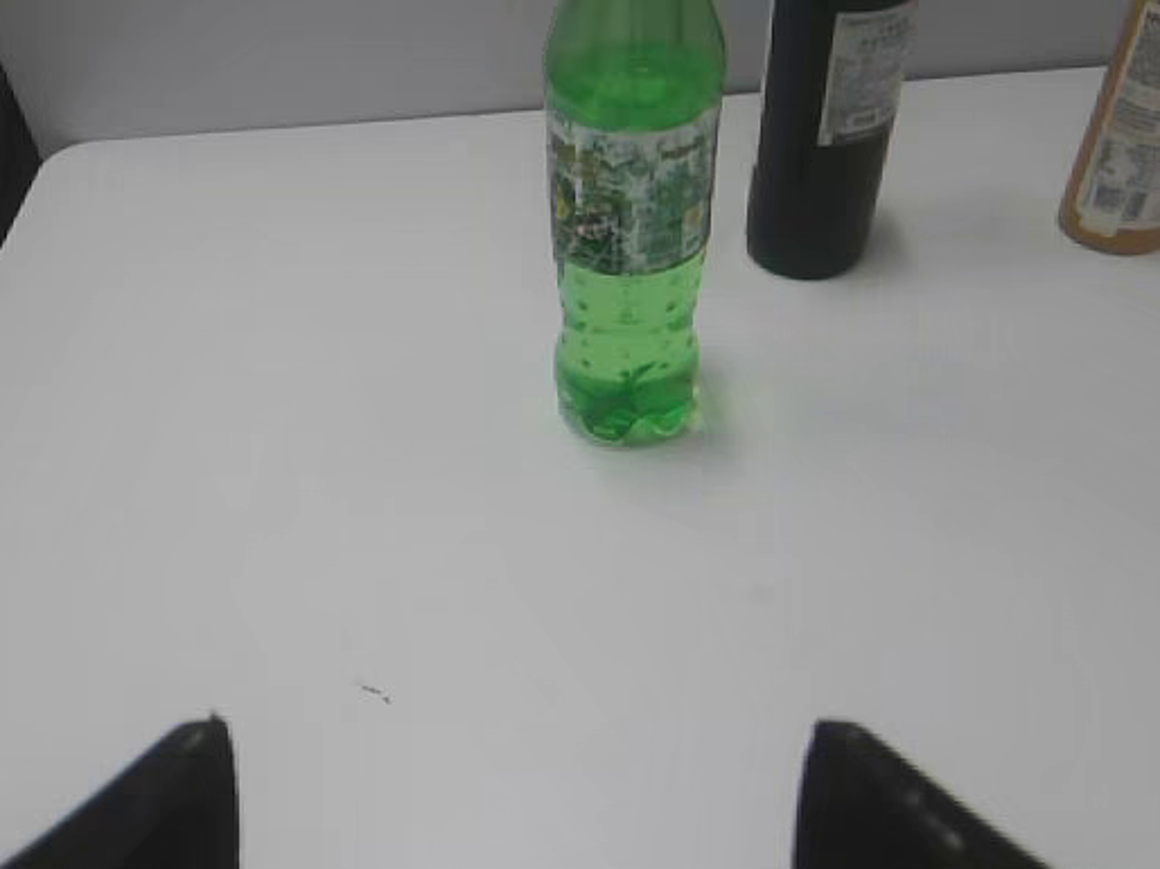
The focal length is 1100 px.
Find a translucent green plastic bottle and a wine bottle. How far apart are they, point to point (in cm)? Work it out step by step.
Translucent green plastic bottle: at (633, 66), depth ~ 35.4 cm
Wine bottle: at (838, 50), depth ~ 45.6 cm
Difference across the image ~ 10.7 cm
Depth difference = 45.6 - 35.4 = 10.2 cm
Total distance = sqrt(difference across the image**2 + depth difference**2) = sqrt(10.7**2 + 10.2**2) = 14.8 cm
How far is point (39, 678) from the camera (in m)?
0.418
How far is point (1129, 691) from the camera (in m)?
0.389
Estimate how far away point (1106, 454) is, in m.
0.465
